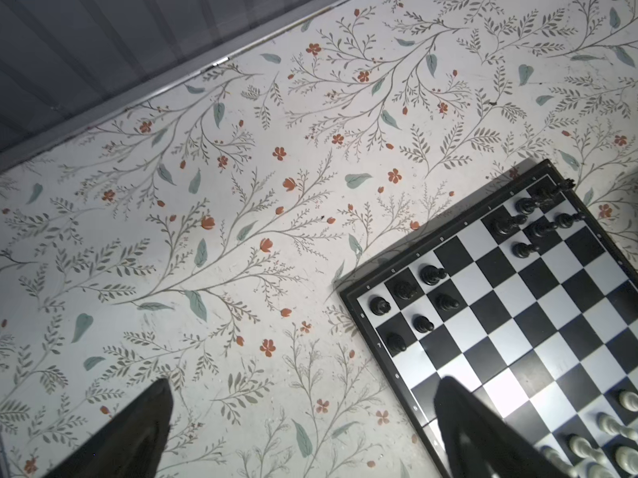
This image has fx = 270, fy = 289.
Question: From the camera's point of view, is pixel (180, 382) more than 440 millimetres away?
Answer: Nope.

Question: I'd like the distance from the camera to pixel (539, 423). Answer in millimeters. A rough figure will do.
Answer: Around 270 millimetres.

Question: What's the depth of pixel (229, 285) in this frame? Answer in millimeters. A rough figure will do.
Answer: Around 298 millimetres.

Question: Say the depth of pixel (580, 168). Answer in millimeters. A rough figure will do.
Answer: Around 339 millimetres.

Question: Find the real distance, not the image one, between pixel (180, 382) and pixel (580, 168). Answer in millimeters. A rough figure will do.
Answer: Around 513 millimetres.

